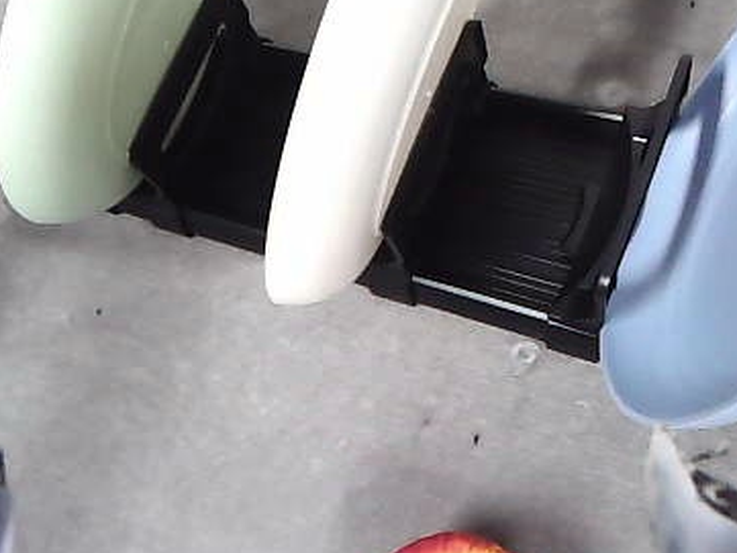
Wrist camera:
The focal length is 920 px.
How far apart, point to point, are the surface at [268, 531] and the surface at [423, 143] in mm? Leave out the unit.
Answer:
189
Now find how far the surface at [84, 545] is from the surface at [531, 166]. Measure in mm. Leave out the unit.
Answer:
284
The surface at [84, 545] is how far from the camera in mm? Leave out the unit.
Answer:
440
